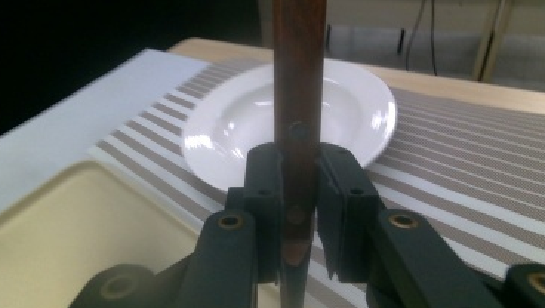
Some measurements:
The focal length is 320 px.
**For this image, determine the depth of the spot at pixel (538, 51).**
148.1 centimeters

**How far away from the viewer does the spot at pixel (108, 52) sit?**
84.5 centimeters

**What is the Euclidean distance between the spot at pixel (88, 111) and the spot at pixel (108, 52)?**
45.2 centimeters

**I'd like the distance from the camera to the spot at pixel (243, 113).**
37.2 centimeters

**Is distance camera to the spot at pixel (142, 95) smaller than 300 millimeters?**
No

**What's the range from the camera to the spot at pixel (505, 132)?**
29.6 centimeters

